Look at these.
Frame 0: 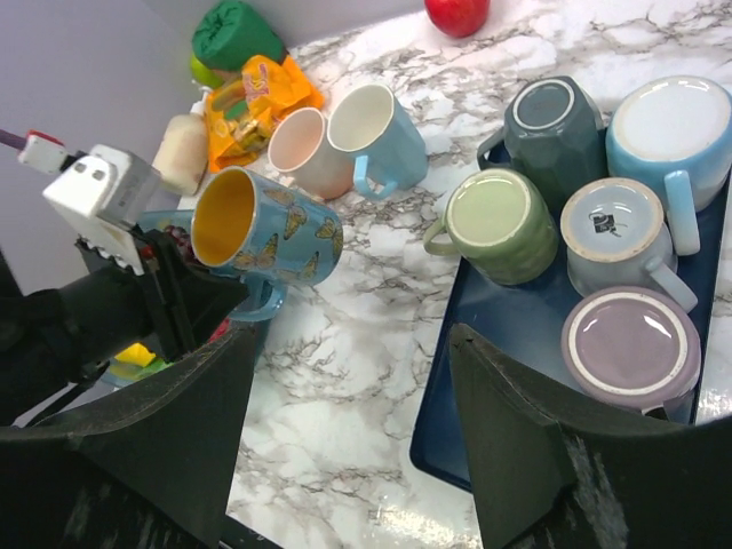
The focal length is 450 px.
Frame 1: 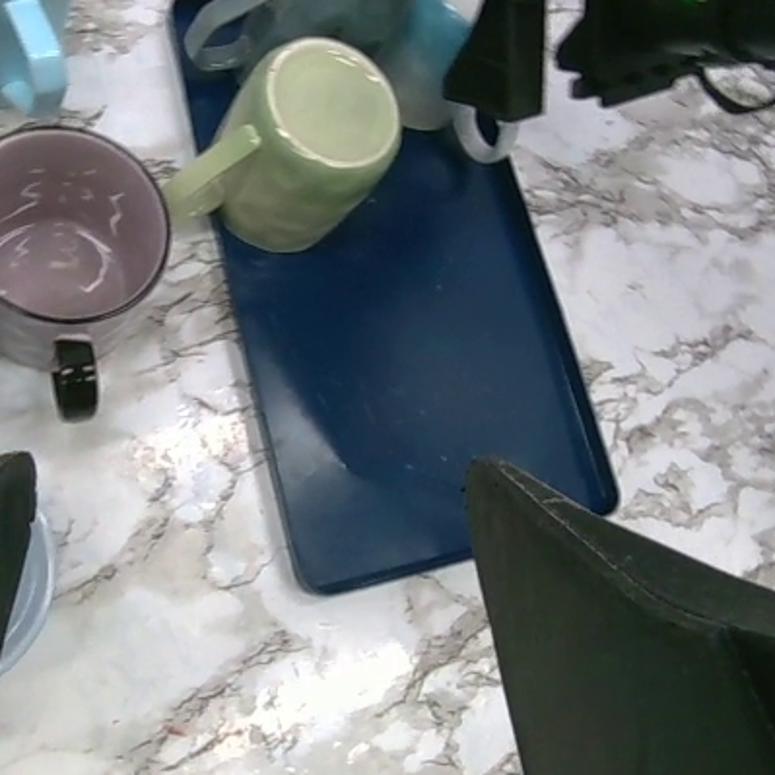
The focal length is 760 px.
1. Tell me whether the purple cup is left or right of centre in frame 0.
Right.
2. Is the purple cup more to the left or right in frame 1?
Left.
